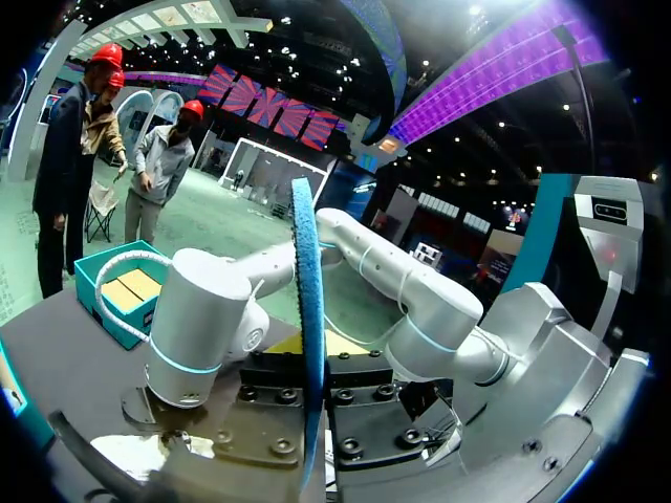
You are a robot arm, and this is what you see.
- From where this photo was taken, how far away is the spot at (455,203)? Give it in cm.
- 552.3 cm
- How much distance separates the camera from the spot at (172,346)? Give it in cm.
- 16.5 cm
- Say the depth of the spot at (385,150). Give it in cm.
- 603.7 cm
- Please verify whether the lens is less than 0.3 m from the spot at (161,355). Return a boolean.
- true
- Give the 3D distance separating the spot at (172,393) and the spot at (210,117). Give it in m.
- 7.828 m
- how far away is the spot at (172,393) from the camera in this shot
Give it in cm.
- 16.6 cm
